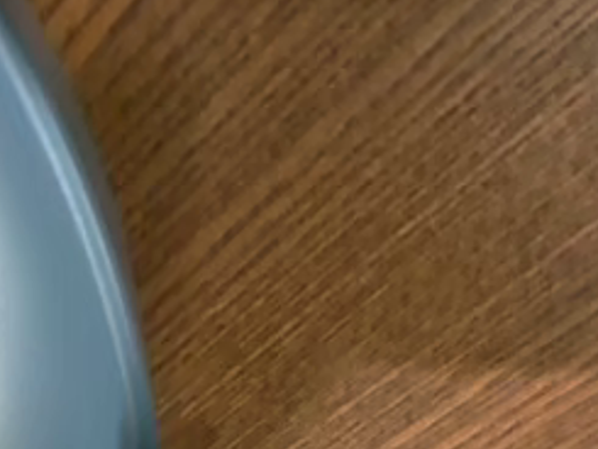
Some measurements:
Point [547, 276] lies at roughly 11.4 cm from the camera.
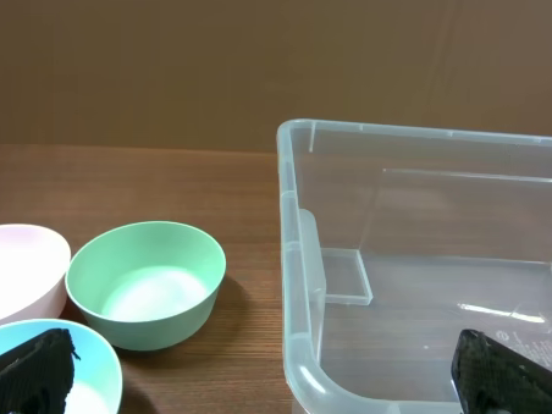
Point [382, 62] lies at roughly 56.1 cm from the camera.
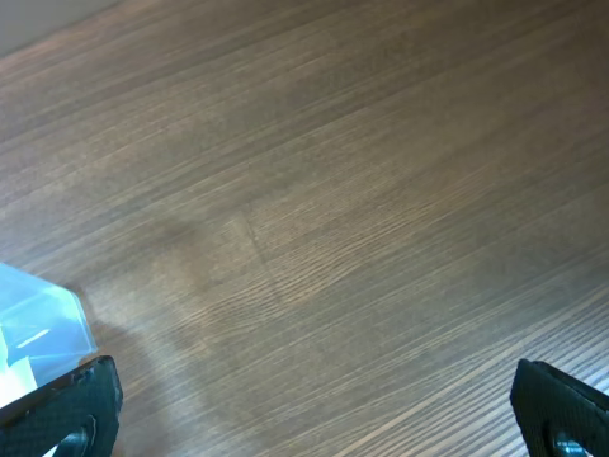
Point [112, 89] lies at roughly 44.3 cm from the camera.
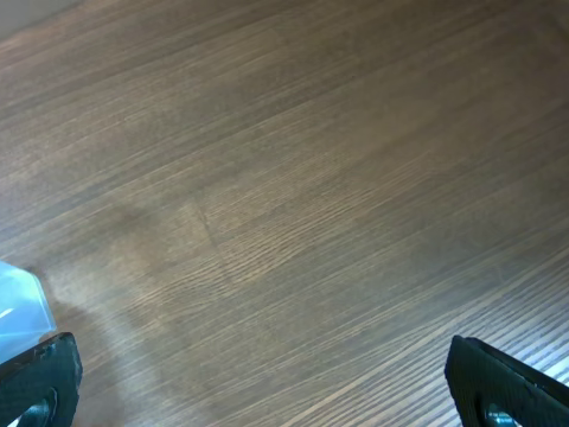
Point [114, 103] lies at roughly 41.5 cm from the camera.
